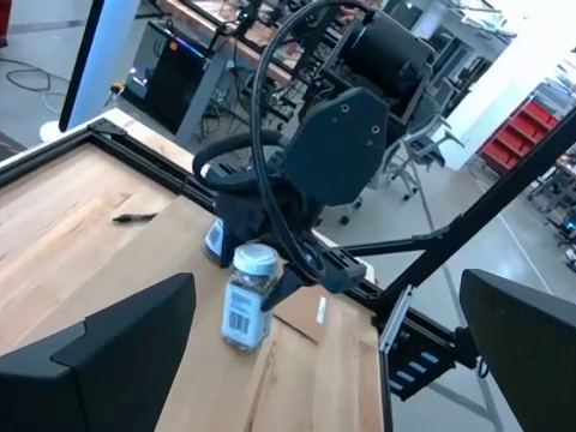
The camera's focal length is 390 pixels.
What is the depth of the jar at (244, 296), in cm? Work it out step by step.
Real size ≈ 4.2 cm
Edges: (224, 294), (264, 298)
Size in the image = √((264 − 224)² + (298 − 294)²) = 40 px
Depth = focal length × real size / size in the image = 390 × 4.2 / 40 = 41.0 cm
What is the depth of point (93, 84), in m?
1.803
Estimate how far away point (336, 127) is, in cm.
24.9
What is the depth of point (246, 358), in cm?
42.2
